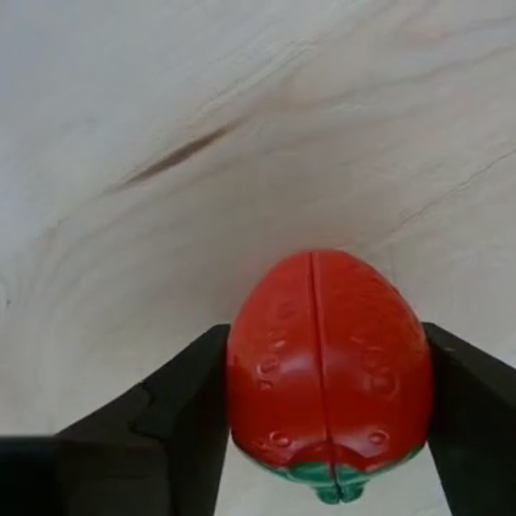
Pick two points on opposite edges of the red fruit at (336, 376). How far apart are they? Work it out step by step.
Physical span ≈ 3.6 cm
Opposite edges: (228, 376), (432, 376)
Apparent span = 432 - 228 = 204 px
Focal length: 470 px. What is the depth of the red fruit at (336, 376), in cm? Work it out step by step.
Distance from the camera = focal length × physical span / apparent span = 470 × 3.6 / 204 = 8.3 cm
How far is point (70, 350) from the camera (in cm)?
11.5
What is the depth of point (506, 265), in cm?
11.6
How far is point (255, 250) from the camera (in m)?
0.11
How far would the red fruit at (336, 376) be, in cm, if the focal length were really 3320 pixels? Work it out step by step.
Distance from the camera = focal length × physical span / apparent span = 3320 × 3.6 / 204 = 58.6 cm
